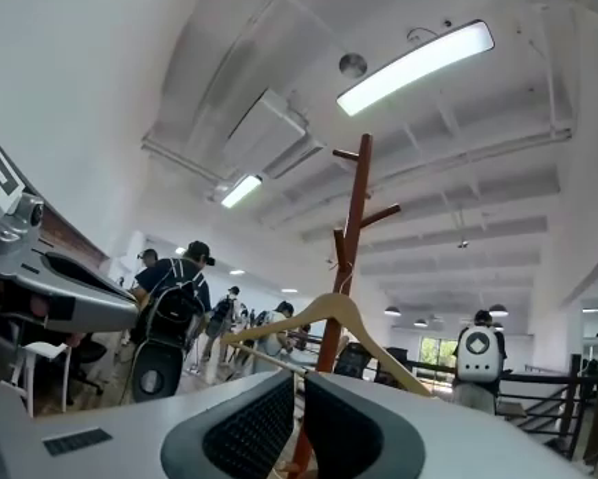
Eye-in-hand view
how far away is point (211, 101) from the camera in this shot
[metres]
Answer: About 2.05 meters
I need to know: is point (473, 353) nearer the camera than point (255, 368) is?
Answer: Yes
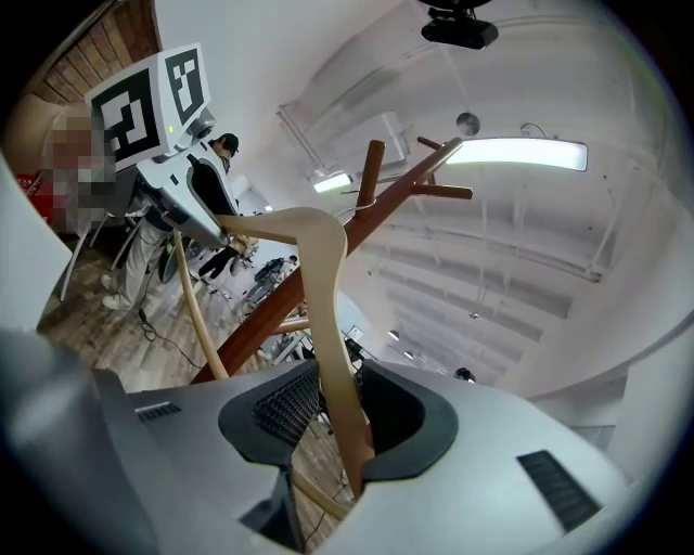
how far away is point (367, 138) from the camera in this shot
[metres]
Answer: About 1.39 meters
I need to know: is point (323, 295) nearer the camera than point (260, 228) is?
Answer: Yes
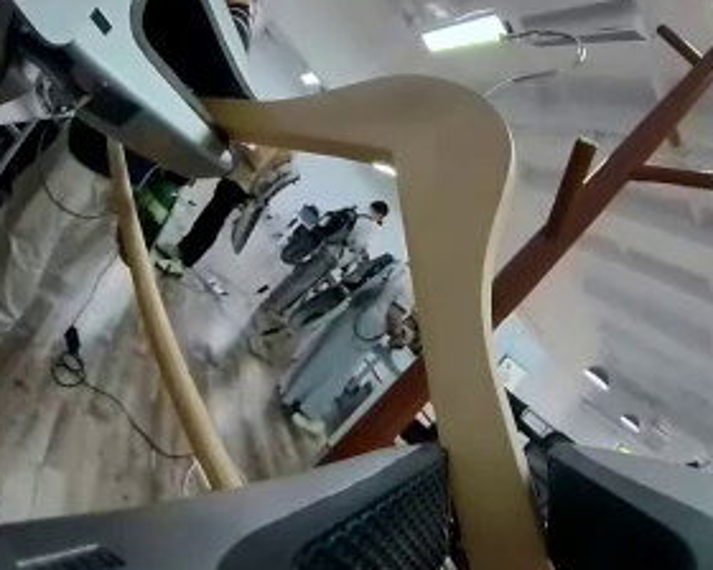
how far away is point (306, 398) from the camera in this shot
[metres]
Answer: About 2.89 meters
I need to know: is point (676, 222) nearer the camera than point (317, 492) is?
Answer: No
